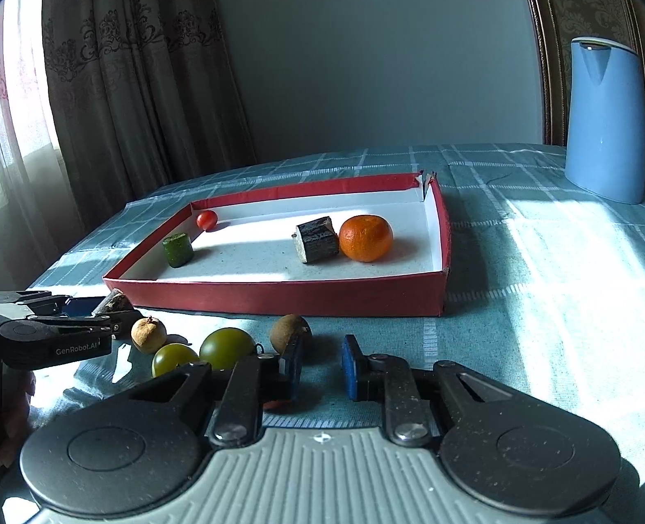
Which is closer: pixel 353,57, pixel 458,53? Pixel 458,53.
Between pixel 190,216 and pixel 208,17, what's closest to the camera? Pixel 190,216.
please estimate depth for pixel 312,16 0.899 m.
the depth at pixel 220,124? 1.189 m.
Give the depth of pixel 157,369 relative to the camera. 0.138 m.
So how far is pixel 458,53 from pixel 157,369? 1.111 m.
